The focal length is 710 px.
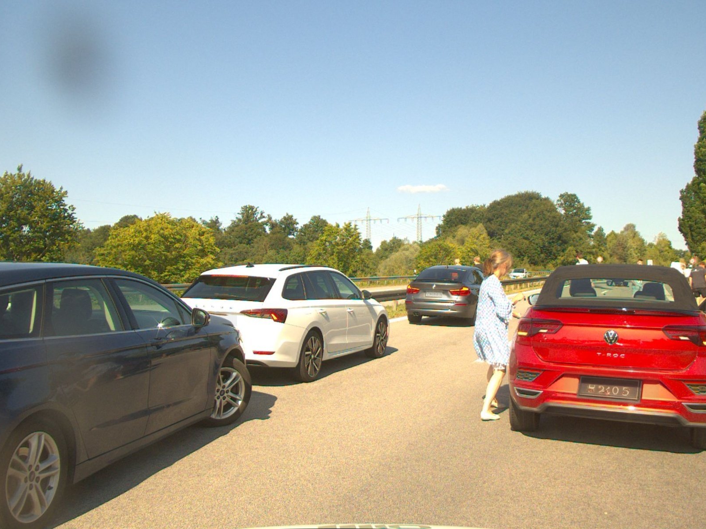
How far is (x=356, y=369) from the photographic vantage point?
10.3 m

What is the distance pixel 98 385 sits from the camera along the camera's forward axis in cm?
442

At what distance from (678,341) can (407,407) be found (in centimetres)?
291

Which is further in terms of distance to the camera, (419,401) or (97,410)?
(419,401)

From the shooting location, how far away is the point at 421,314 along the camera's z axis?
1844 centimetres

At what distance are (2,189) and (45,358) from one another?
37292mm

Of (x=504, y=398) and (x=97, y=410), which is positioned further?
(x=504, y=398)

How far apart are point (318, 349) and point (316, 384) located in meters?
0.54

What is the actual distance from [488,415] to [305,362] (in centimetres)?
265

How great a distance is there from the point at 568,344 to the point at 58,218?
3810 cm

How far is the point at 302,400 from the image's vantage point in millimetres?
8019

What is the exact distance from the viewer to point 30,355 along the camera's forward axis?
3899mm

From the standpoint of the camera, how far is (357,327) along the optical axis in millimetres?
10545

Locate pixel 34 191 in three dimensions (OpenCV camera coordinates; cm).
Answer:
(-1721, -378, 3811)

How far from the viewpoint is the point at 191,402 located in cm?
568

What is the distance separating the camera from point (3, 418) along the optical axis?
141 inches

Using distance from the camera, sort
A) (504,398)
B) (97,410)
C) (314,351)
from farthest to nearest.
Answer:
(314,351), (504,398), (97,410)

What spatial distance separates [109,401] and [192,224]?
4511cm

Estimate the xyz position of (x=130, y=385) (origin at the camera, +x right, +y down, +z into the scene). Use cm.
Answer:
(-150, 78, 477)

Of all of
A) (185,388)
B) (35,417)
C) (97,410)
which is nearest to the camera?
(35,417)

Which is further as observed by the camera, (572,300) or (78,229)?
(78,229)

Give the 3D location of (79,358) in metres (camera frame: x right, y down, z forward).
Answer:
(-1.66, 0.54, 4.27)

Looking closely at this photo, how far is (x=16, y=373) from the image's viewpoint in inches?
148
